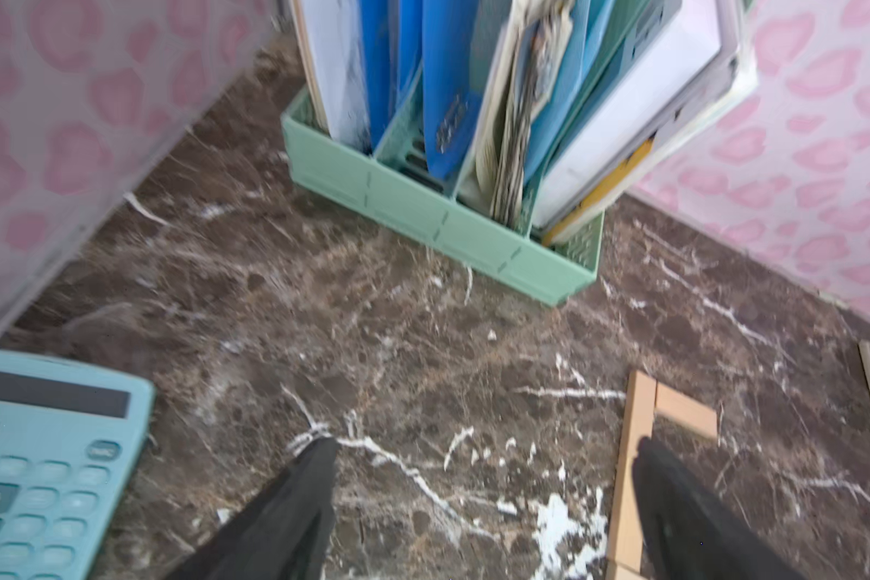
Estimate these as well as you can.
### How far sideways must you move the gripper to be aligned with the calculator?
10.7 in left to line up with the calculator.

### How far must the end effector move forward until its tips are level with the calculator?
4.1 in along the approach axis.

